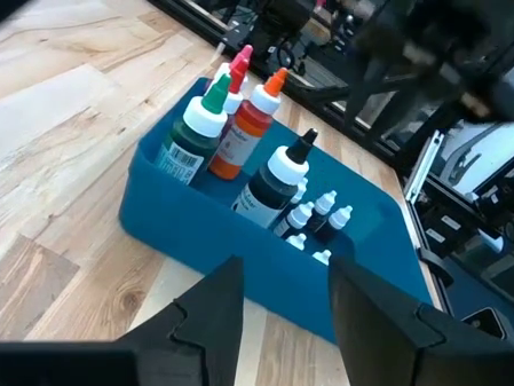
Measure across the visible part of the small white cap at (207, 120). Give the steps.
Physical size ≈ 2.7 cm
Opposite edges: (186, 106), (221, 129)
Apparent size = √((221 − 186)² + (129 − 106)²) = 42 px
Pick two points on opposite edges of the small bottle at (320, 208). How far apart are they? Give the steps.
Physical size ≈ 4.5 cm
Opposite edges: (310, 230), (329, 192)
Apparent size = √((329 − 310)² + (230 − 192)²) = 42 px
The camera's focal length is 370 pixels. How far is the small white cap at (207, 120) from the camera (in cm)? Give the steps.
Depth = focal length × physical size / apparent size = 370 × 2.7 / 42 = 23.8 cm
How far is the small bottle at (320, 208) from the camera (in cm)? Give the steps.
Depth = focal length × physical size / apparent size = 370 × 4.5 / 42 = 39.6 cm
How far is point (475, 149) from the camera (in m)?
2.63
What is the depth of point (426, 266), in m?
0.52
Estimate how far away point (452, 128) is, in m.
0.73
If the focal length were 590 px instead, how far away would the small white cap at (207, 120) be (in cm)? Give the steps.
Depth = focal length × physical size / apparent size = 590 × 2.7 / 42 = 37.9 cm
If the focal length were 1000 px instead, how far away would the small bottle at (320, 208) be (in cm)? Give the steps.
Depth = focal length × physical size / apparent size = 1000 × 4.5 / 42 = 107.1 cm
